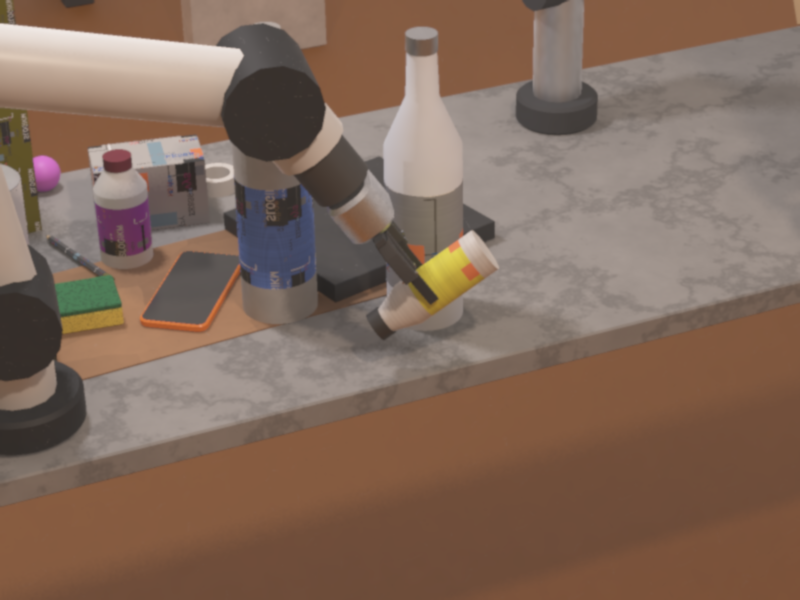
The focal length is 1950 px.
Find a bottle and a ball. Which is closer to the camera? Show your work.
Bottle: at (425, 167), depth ~ 184.1 cm
Ball: at (46, 173), depth ~ 218.1 cm
Comparison: 184.1 < 218.1
Answer: bottle
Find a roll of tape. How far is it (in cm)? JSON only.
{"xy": [219, 180], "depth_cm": 218.0}
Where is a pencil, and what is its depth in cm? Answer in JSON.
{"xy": [77, 256], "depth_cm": 205.6}
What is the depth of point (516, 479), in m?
2.765
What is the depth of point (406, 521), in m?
2.685
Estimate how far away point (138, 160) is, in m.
2.096
